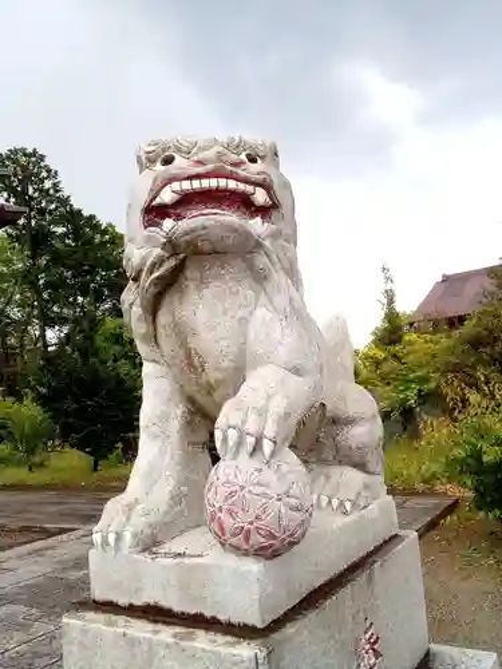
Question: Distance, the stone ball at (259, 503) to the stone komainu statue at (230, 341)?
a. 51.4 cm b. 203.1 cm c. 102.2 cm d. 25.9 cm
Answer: a

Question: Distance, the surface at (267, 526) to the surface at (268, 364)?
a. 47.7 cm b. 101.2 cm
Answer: a

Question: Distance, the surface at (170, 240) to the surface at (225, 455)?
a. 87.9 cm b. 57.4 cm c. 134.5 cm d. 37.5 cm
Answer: b

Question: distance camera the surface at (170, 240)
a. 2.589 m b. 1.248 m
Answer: a

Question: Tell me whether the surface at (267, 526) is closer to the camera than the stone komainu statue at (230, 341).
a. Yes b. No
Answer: a

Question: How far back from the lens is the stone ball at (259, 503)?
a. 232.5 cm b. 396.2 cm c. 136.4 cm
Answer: a

